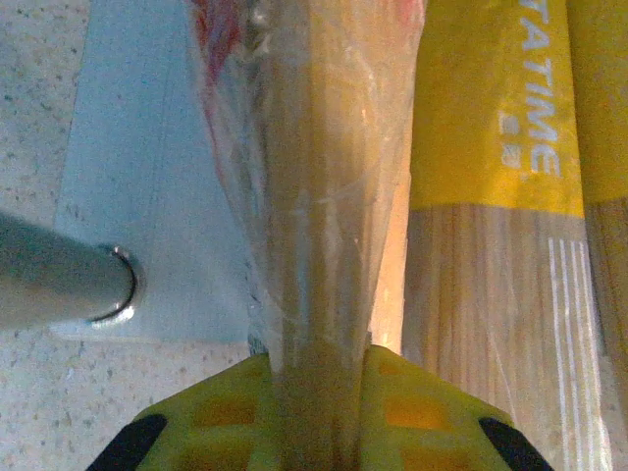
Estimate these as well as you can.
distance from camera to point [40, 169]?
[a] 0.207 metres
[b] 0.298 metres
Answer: [a]
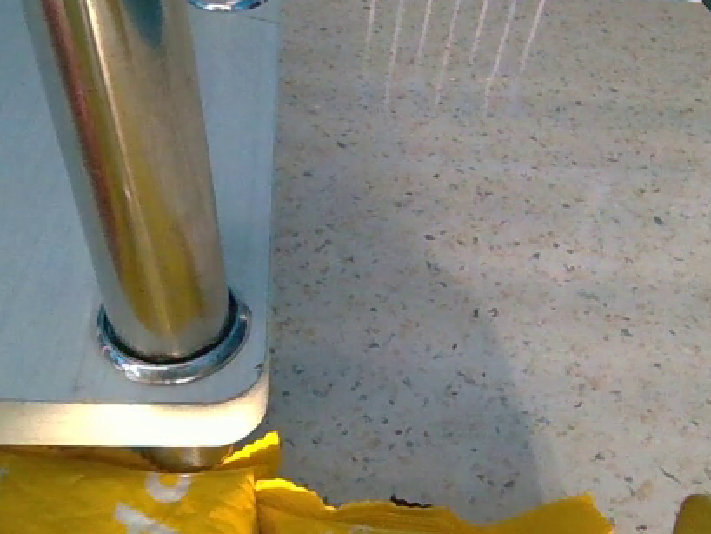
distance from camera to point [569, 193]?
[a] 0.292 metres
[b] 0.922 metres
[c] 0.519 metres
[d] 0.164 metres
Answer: [a]
